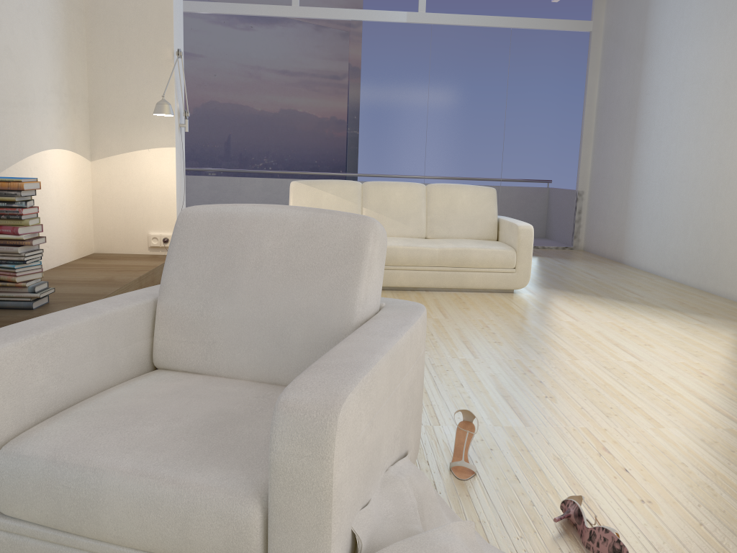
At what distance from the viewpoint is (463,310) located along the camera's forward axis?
452 cm

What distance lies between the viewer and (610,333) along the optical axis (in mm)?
4029

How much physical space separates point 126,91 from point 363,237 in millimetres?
4356

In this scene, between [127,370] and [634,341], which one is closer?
[127,370]

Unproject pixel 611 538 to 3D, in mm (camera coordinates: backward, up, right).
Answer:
(-1634, -670, 622)

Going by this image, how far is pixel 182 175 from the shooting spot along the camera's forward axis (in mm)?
5699

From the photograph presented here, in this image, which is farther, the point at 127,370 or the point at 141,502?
the point at 127,370

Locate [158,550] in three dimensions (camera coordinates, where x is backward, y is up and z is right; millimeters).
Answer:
(-1246, -534, -409)

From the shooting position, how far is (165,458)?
129 centimetres

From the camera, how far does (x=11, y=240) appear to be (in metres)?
3.38

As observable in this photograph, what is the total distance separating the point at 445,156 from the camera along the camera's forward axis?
26.7 ft

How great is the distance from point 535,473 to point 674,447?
621 millimetres

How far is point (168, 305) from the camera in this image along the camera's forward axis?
6.02ft

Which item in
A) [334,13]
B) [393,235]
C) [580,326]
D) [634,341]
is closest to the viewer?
[634,341]

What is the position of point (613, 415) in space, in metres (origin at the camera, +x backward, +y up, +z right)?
(-2.65, -0.57, 1.02)

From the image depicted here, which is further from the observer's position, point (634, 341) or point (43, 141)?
point (43, 141)

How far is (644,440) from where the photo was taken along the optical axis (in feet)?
7.89

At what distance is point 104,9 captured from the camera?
17.1ft

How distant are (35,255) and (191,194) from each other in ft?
19.0

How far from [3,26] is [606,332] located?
4.21 meters

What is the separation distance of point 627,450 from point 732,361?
1.58 meters

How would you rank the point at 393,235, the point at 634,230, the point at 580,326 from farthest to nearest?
the point at 634,230 → the point at 393,235 → the point at 580,326

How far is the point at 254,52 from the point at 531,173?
23.7 feet
